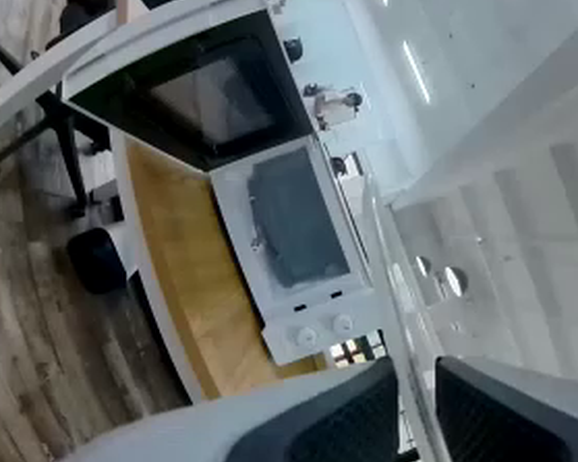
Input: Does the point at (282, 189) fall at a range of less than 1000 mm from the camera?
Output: Yep
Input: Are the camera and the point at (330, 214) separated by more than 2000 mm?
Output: Nope
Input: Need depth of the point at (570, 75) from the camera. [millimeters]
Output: 955 mm
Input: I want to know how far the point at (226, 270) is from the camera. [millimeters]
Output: 699 mm
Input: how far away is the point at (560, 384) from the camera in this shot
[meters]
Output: 0.061 m
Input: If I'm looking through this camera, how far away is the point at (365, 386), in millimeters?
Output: 93 mm
